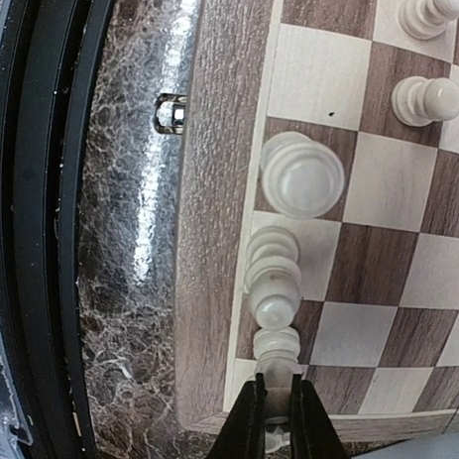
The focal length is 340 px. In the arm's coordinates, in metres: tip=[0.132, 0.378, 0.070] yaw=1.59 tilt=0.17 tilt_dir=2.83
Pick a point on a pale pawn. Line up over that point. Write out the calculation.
Pale pawn: pixel (425, 15)
Spot straight below the gripper: (273, 335)
Offset right in the picture ≈ 0.046 m
Offset up in the picture ≈ 0.113 m
Picture right, in the arm's axes = (cos(yaw), sin(yaw)) = (cos(1.59), sin(1.59)) = (-0.019, 1.000)
Picture up, in the arm's axes = (-sin(yaw), cos(yaw)) = (-1.000, -0.019)
Move = offset right · picture right + offset up · picture up = 0.046 · (-0.019, 1.000) + 0.113 · (-1.000, -0.019) = (-0.114, 0.044) m
Goal = tip + move = (0.132, 0.378) + (-0.114, 0.044) = (0.018, 0.422) m
Distance to move = √((-0.114)² + 0.044²) = 0.122 m
Lined up before moving (within 0.02 m)? 0.122 ≥ 0.02, so no
